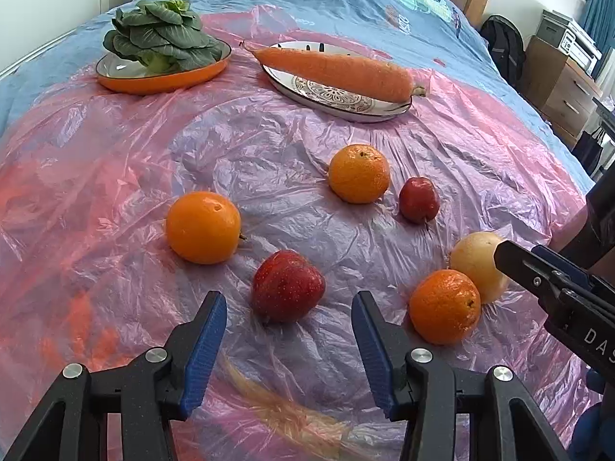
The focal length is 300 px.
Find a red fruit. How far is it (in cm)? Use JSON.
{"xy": [288, 285], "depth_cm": 13.5}
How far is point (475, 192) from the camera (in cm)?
22.8
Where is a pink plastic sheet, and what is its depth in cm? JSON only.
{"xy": [72, 272], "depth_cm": 12.2}
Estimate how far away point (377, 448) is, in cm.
10.6
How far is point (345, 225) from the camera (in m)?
0.189
